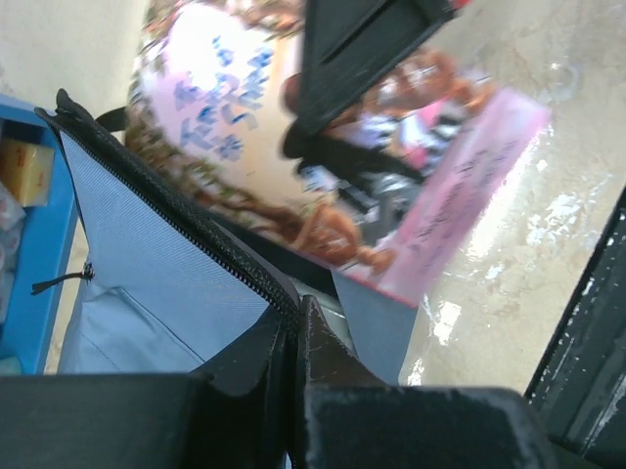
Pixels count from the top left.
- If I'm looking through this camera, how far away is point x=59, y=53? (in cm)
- 43.1 cm
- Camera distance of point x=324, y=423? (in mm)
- 32 mm
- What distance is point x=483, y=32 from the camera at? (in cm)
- 34.7 cm
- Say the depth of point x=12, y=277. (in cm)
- 45.1 cm
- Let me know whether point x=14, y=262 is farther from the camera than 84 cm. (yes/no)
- no
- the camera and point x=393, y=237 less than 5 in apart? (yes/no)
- no
